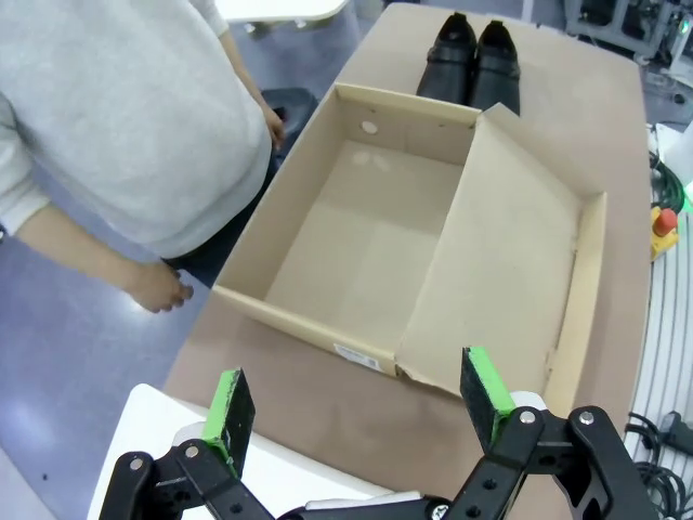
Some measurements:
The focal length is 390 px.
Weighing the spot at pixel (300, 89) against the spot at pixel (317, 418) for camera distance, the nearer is the spot at pixel (317, 418).
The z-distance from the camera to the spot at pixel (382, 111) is 53.2cm.
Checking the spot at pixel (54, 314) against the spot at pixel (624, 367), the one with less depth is the spot at pixel (624, 367).
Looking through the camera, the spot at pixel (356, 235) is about 54.8cm away.
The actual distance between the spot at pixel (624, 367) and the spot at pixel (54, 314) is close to 240.6cm.
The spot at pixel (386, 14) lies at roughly 77.3cm from the camera.
